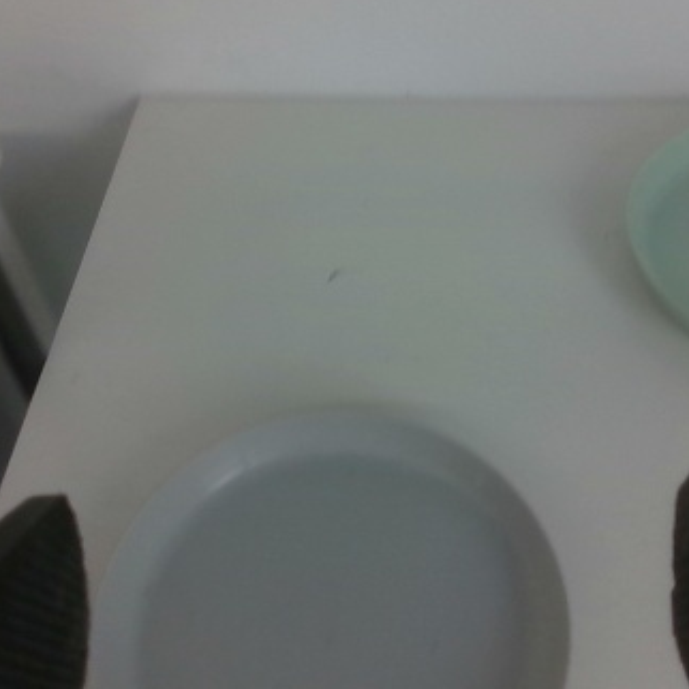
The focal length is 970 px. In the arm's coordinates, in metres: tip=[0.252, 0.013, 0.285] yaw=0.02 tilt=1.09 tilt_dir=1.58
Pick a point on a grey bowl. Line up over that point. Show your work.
Grey bowl: at (339, 548)
Going straight down, the gripper lands: below the image
Error right in the image ≈ -0.012 m
Error up in the image ≈ 0.145 m
Image right, in the arm's axes = (cos(yaw), sin(yaw)) = (cos(0.02), sin(0.02)) = (1.000, 0.020)
Image up, in the arm's axes = (-sin(yaw), cos(yaw)) = (-0.020, 1.000)
Move = error right × image right + error up × image up = -0.012 × (1.000, 0.020) + 0.145 × (-0.020, 1.000) = (-0.015, 0.145) m
New position = tip + move = (0.252, 0.013) + (-0.015, 0.145) = (0.237, 0.158) m
Length of the move = √((-0.015)² + 0.145²) = 0.146 m
Lined up already (within 0.02 m)? 0.146 ≥ 0.02, so no
